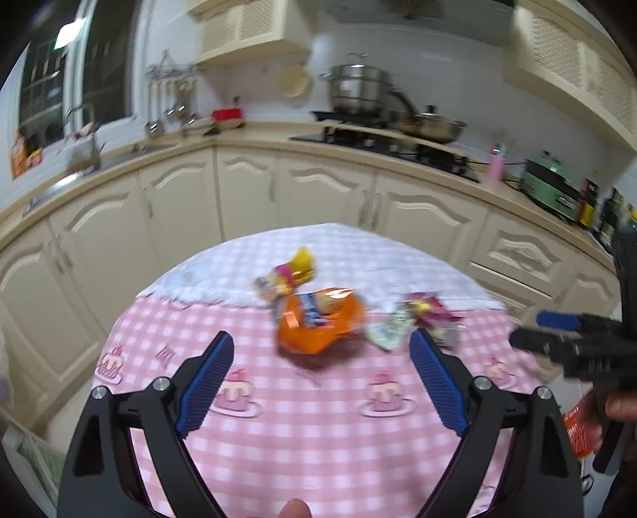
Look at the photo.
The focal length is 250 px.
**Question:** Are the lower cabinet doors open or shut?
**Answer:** The lower cabinet doors are shut.

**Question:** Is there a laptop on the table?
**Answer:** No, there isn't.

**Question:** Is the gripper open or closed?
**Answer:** The gripper is open.

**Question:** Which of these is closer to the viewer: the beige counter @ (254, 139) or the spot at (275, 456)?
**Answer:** The spot at (275, 456).

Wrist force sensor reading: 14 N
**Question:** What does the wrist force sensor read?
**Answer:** The wrist force sensor reads 14 N.

